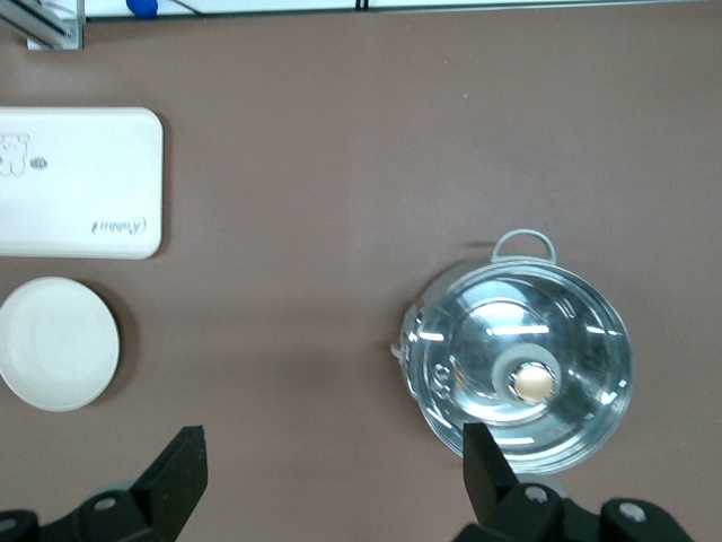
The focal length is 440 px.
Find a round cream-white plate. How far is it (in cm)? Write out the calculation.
Pixel: (56, 344)
Edge pixels: (60, 277), (60, 411)
Span in the image = 411 - 277 = 134 px
Real span ≈ 20.6 cm
Depth = focal length · real span / span in the image = 440 · 20.6 / 134 = 67.6 cm
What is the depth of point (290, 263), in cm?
63.7
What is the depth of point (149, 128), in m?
0.64
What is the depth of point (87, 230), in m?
0.66
